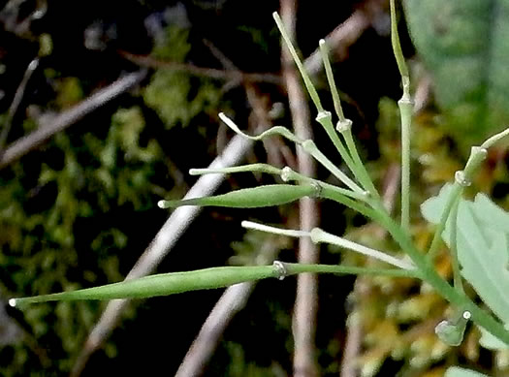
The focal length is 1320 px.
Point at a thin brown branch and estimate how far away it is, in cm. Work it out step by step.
Pixel: (202, 71)
Edge pixels: (122, 55), (279, 80)
Apparent span = √((279 − 122)² + (80 − 55)²) = 159 px
True span ≈ 2.6 cm
Depth = focal length × true span / apparent span = 1320 × 2.6 / 159 = 21.6 cm
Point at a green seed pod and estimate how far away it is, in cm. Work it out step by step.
Pixel: (162, 285)
Edge pixels: (9, 302), (278, 269)
Apparent span = √((278 − 9)² + (302 − 269)²) = 271 px
True span ≈ 2.6 cm
Depth = focal length × true span / apparent span = 1320 × 2.6 / 271 = 12.7 cm
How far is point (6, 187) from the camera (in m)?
0.230
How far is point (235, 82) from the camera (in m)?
0.217
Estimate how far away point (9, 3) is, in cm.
22.1
